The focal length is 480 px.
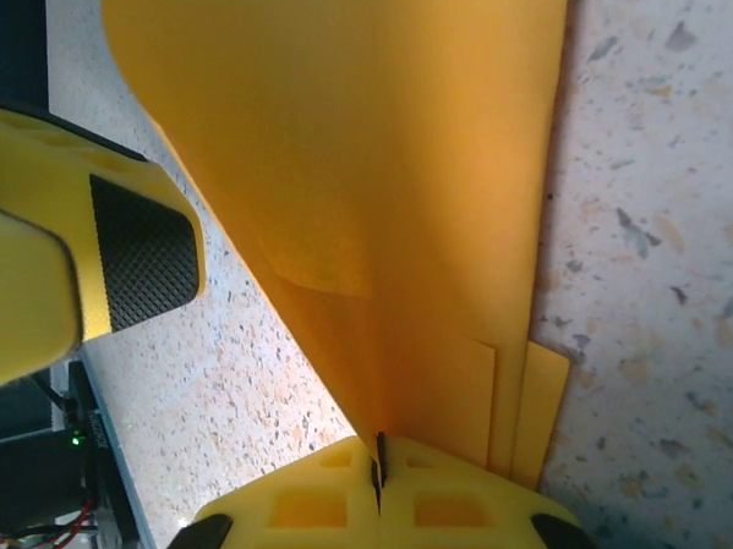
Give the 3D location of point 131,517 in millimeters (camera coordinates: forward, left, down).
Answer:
(310, 154, 160)

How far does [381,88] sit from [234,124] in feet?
0.09

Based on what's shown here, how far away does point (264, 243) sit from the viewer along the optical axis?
0.09 metres

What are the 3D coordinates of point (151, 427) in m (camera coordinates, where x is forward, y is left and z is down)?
(0.257, 0.116, 0.083)

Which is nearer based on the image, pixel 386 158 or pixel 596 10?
pixel 596 10

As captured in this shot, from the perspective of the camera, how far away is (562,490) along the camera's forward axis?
0.07 meters

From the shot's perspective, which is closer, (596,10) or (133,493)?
(596,10)

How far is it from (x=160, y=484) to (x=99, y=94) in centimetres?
23.6

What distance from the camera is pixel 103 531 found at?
346mm

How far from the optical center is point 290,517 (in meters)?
0.07

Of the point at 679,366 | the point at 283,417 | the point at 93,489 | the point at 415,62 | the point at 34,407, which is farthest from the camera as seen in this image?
the point at 34,407

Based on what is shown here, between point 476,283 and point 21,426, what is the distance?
737mm

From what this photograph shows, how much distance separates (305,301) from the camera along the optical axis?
8.9 centimetres

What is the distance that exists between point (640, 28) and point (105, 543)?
1.387 feet

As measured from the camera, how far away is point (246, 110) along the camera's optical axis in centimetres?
8.3

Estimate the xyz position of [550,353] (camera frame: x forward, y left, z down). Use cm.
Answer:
(6.9, -2.7, 1.2)

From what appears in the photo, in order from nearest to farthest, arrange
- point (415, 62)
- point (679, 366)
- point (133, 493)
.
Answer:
1. point (679, 366)
2. point (415, 62)
3. point (133, 493)

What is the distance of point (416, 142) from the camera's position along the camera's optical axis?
0.259ft

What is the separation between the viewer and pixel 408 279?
0.08 meters

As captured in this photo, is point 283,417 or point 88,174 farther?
point 283,417

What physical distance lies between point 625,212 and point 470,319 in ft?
0.09

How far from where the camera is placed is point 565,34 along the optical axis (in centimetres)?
6.5

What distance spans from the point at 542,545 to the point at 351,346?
0.05 metres
